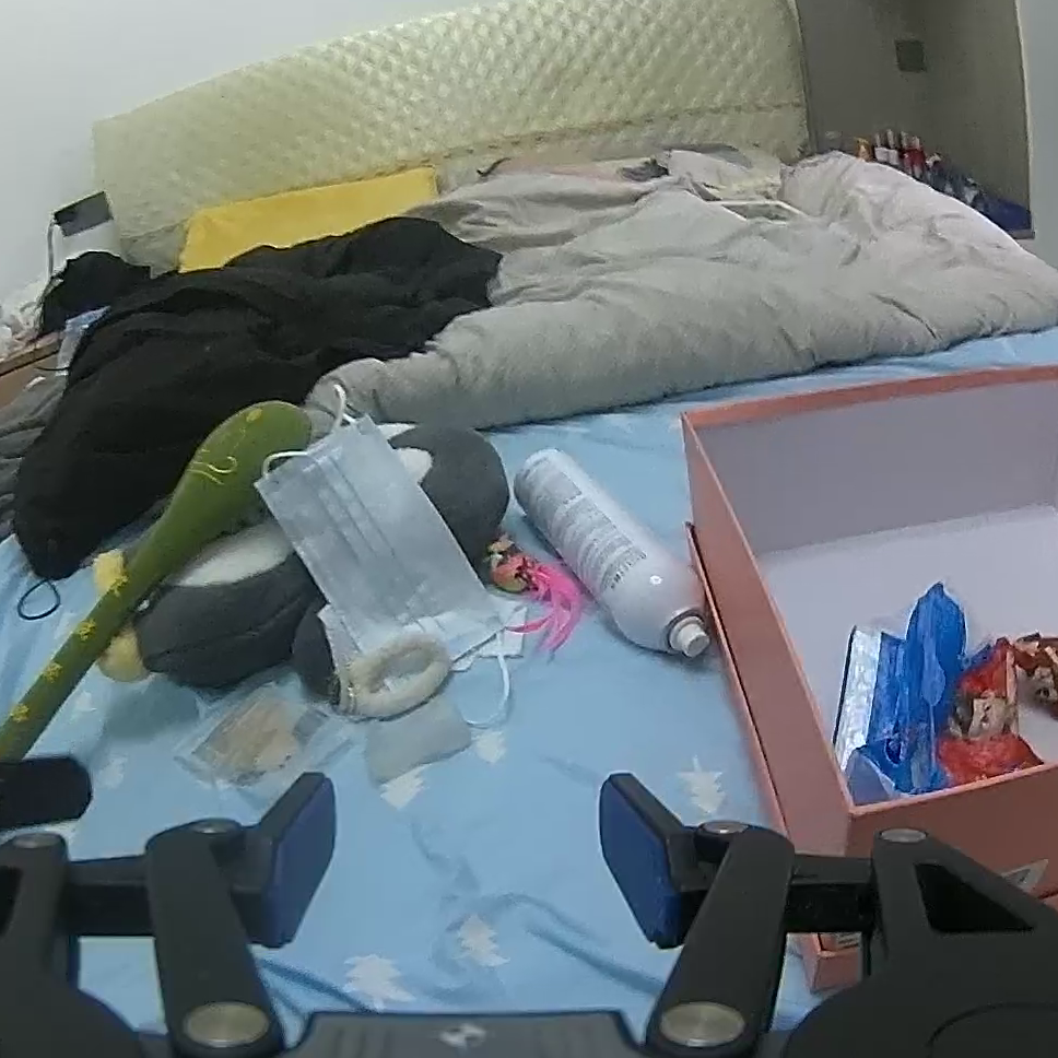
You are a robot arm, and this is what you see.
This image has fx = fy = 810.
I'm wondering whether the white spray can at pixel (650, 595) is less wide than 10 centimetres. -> yes
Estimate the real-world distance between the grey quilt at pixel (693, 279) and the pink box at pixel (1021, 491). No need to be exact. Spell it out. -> forty centimetres
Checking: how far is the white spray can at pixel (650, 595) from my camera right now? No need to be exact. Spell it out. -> forty-eight centimetres
